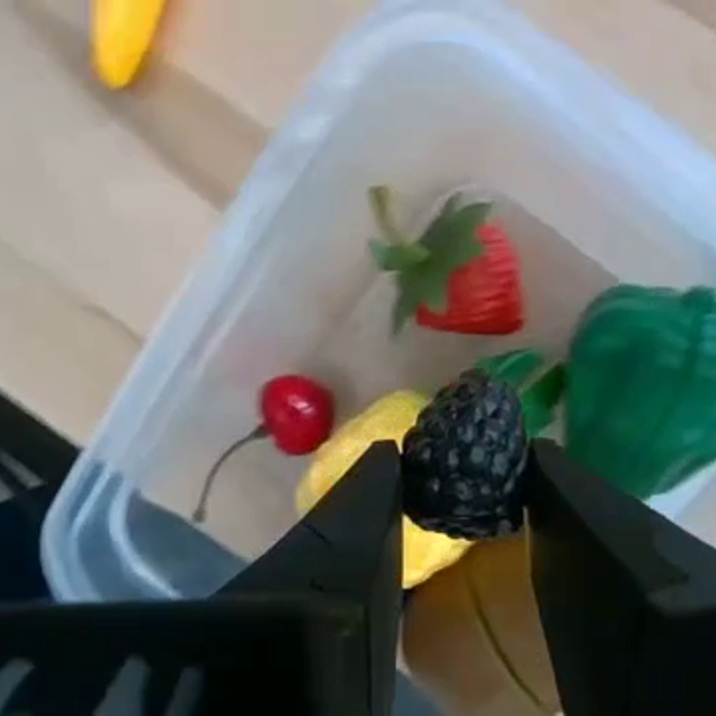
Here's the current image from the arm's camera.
Could you tell me the width of the dark berry at (464, 450)? I need it in cm.
1.9 cm
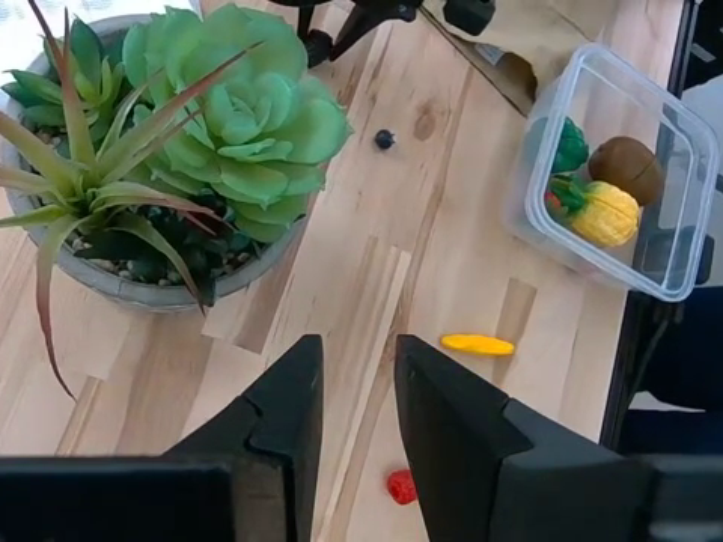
Could you tell me the width of the brown ball at (622, 164)? I need it in cm.
4.4 cm
